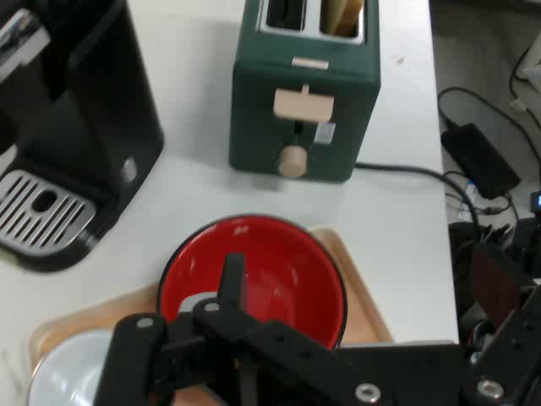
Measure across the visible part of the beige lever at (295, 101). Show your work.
Actual size ≈ 4.8 cm
Edges: (275, 98), (333, 107)
Size in pixels = sqrt((333 - 275)^2 + (107 - 98)^2) = 59 px
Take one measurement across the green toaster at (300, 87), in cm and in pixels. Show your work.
Actual size ≈ 12.4 cm
Edges: (232, 84), (378, 92)
Size in pixels = sqrt((378 - 232)^2 + (92 - 84)^2) = 146 px
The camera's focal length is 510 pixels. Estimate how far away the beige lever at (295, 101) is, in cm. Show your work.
Distance = focal length * actual size / size in pixels = 510 * 4.8 / 59 = 41.5 cm
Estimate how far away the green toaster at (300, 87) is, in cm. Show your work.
Distance = focal length * actual size / size in pixels = 510 * 12.4 / 146 = 43.3 cm
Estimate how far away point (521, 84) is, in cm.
145.6
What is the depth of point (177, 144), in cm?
57.0
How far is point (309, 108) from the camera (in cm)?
42.1
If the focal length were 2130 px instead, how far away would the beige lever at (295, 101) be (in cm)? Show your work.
Distance = focal length * actual size / size in pixels = 2130 * 4.8 / 59 = 173.3 cm
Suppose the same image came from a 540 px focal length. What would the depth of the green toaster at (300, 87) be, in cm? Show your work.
Distance = focal length * actual size / size in pixels = 540 * 12.4 / 146 = 45.9 cm
